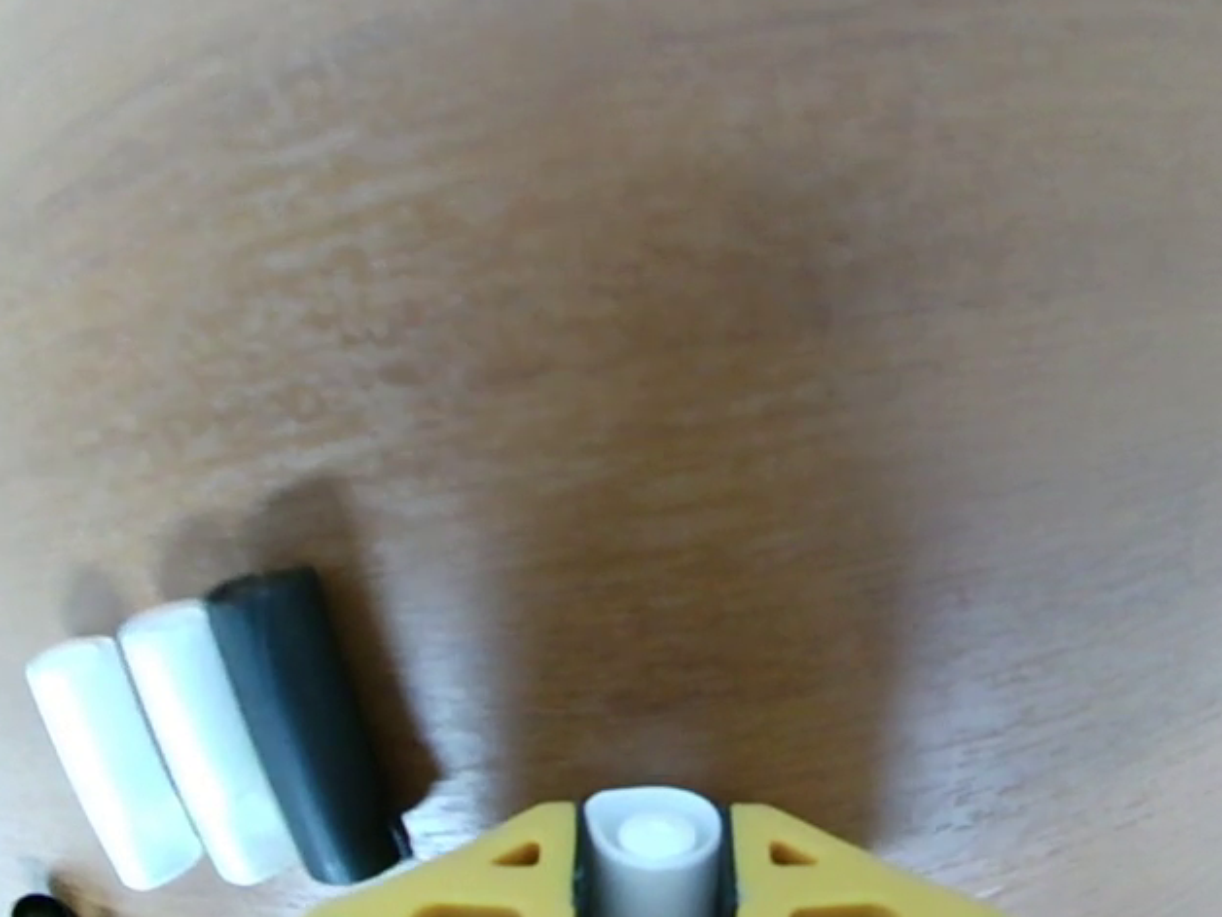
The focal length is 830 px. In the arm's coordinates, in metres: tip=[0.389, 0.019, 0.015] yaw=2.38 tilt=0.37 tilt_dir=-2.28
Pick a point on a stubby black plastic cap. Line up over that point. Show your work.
Stubby black plastic cap: at (281, 655)
Where the gripper would land: (692, 827)
Offset right in the image ≈ -0.045 m
Offset up in the image ≈ 0.024 m
Image right, in the arm's axes = (cos(yaw), sin(yaw)) = (cos(2.38), sin(2.38)) = (-0.724, 0.690)
Image up, in the arm's axes = (-sin(yaw), cos(yaw)) = (-0.690, -0.724)
Move = offset right × image right + offset up × image up = -0.045 × (-0.724, 0.690) + 0.024 × (-0.690, -0.724) = (0.016, -0.048) m
Goal = tip + move = (0.389, 0.019) + (0.016, -0.048) = (0.405, -0.029) m
Length of the move = √(0.016² + (-0.048)²) = 0.051 m
Lined up before moving (within 0.02 m)? 0.051 ≥ 0.02, so no
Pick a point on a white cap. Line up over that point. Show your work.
White cap: at (80, 686)
Where the gripper would land: (692, 827)
Offset right in the image ≈ -0.083 m
Offset up in the image ≈ 0.015 m
Image right, in the arm's axes = (cos(yaw), sin(yaw)) = (cos(2.38), sin(2.38)) = (-0.724, 0.690)
Image up, in the arm's axes = (-sin(yaw), cos(yaw)) = (-0.690, -0.724)
Move = offset right × image right + offset up × image up = -0.083 × (-0.724, 0.690) + 0.015 × (-0.690, -0.724) = (0.050, -0.068) m
Goal = tip + move = (0.389, 0.019) + (0.050, -0.068) = (0.439, -0.049) m
Length of the move = √(0.050² + (-0.068)²) = 0.084 m
Lined up before moving (within 0.02 m)? 0.084 ≥ 0.02, so no
